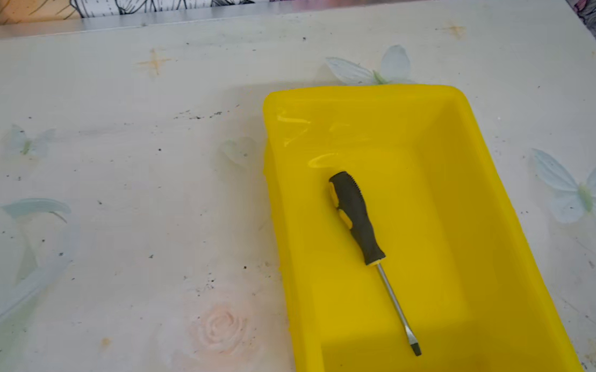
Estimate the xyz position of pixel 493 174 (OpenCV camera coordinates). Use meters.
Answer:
(0.153, -0.007, 0.311)

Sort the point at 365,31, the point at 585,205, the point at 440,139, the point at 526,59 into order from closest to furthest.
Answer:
1. the point at 440,139
2. the point at 585,205
3. the point at 365,31
4. the point at 526,59

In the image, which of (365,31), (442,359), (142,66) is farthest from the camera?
(365,31)

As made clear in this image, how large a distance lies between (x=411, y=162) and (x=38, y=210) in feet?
1.171

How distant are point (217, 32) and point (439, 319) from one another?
0.366 metres

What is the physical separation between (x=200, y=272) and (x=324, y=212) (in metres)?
0.124

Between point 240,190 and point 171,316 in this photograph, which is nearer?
point 171,316

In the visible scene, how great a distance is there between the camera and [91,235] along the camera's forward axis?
0.289 m

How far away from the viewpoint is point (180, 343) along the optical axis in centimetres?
26.6

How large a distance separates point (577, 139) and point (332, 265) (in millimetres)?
343

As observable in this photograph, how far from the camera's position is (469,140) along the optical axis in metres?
0.328

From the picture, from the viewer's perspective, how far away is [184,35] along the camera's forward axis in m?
0.416

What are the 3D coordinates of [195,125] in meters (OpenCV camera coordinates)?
(-0.105, -0.056, 0.363)

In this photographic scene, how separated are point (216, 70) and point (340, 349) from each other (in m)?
0.295

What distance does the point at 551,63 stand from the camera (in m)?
0.519

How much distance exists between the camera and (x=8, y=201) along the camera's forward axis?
287 mm

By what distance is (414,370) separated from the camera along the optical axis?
11.61 inches

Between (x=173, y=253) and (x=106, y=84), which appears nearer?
(x=173, y=253)

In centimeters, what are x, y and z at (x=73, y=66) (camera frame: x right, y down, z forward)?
(-23.7, -11.7, 36.6)

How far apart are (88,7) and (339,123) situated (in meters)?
0.322

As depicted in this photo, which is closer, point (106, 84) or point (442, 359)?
point (442, 359)

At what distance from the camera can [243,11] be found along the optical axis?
0.471m

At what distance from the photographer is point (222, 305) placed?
286 mm
